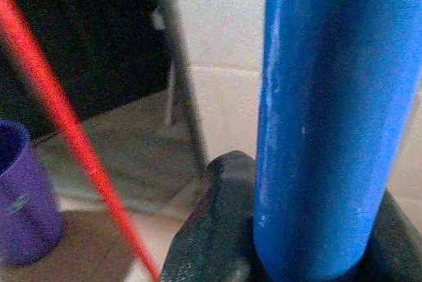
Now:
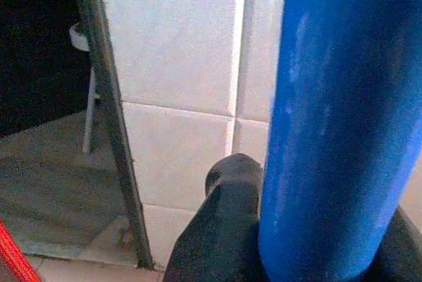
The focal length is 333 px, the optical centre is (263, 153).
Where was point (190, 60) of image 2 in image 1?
[243, 21]
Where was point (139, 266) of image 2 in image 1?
hidden
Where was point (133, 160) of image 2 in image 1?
[200, 120]
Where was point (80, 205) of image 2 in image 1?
[162, 169]
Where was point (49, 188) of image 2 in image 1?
[138, 154]
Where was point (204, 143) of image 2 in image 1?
hidden
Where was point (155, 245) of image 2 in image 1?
hidden
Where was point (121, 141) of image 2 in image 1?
[190, 102]
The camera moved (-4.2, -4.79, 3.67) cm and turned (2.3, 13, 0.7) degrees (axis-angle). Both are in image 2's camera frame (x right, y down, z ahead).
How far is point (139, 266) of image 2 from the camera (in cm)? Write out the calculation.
In image 1: hidden, so can't triangulate
Estimated depth ≈ 82.4 cm
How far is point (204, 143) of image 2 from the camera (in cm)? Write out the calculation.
In image 1: hidden, so can't triangulate
Estimated depth ≈ 50.1 cm
